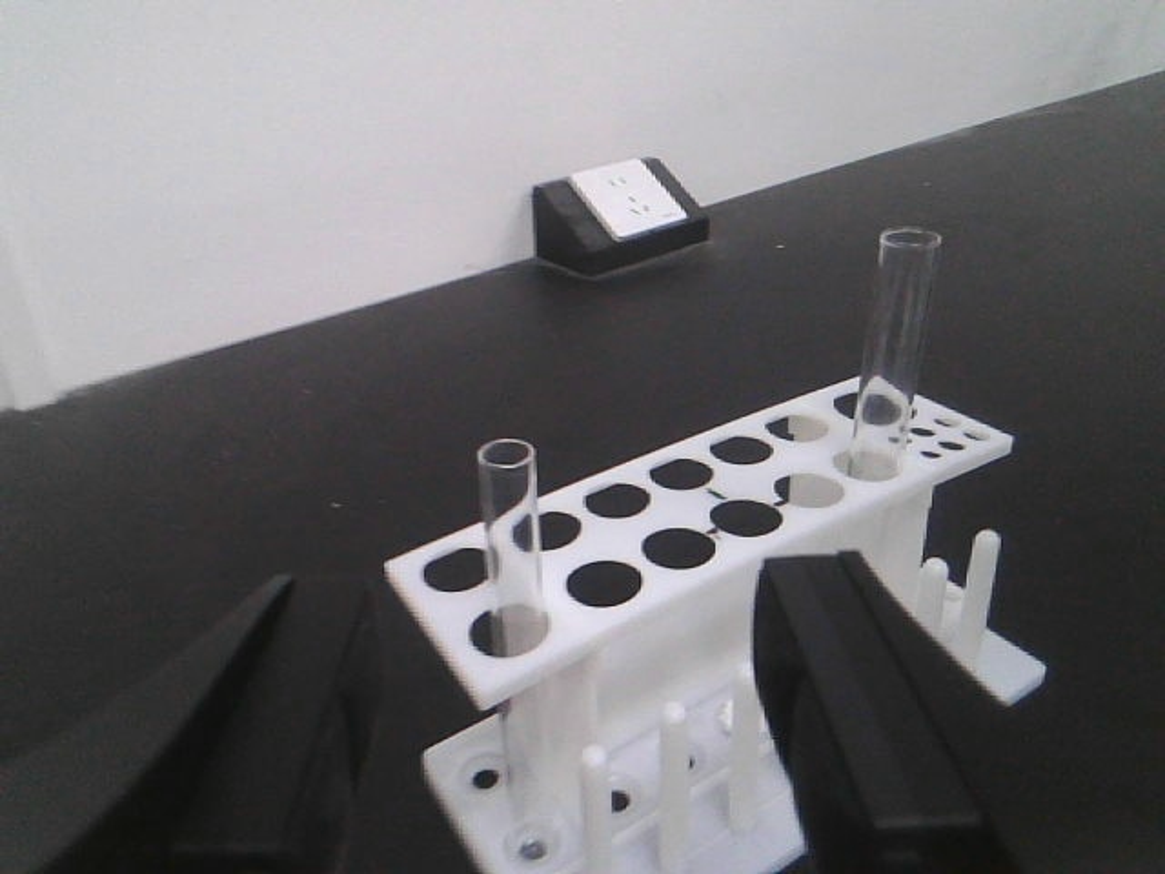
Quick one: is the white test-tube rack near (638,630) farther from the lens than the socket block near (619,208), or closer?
closer

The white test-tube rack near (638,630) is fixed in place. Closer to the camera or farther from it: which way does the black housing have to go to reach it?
closer

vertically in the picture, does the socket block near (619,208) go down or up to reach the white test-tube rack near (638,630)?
down

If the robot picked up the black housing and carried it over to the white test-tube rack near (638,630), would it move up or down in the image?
down

